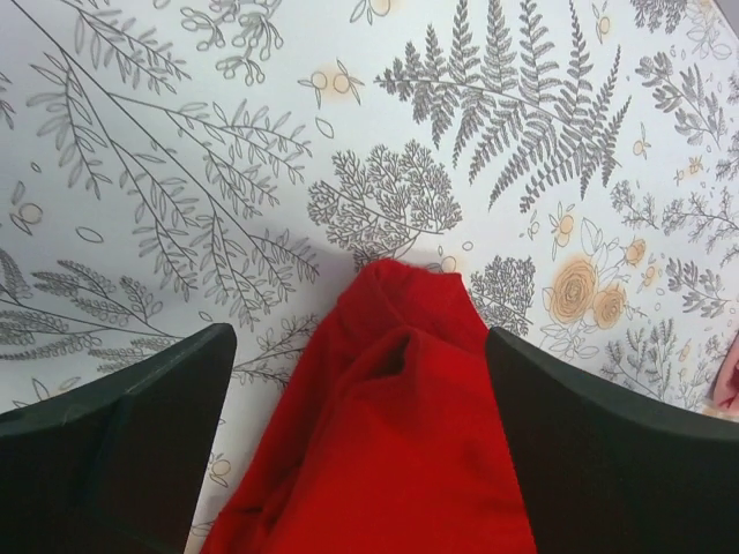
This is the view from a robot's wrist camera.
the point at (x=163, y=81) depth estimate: 0.143 m
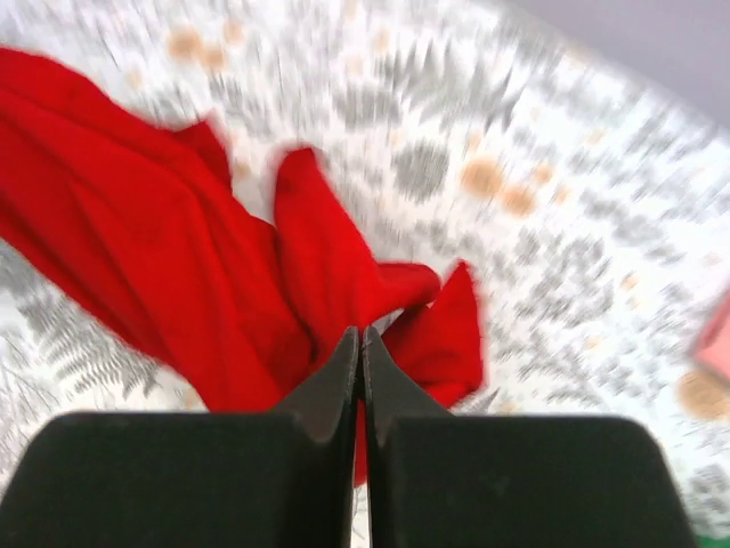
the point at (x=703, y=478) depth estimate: 0.350 m
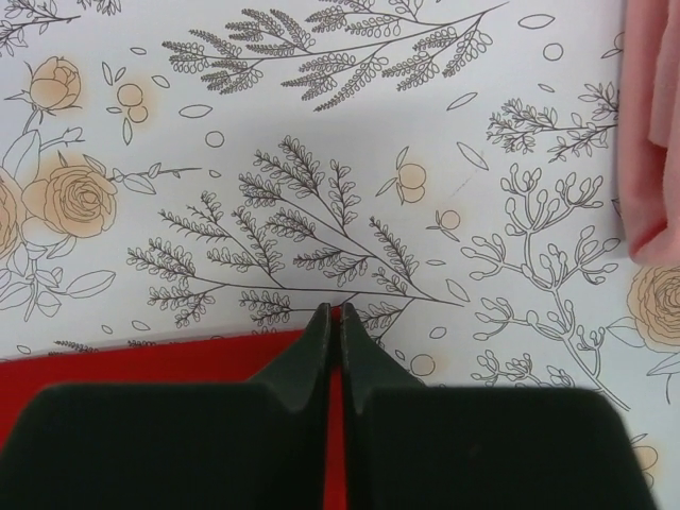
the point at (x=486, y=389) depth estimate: 0.034 m
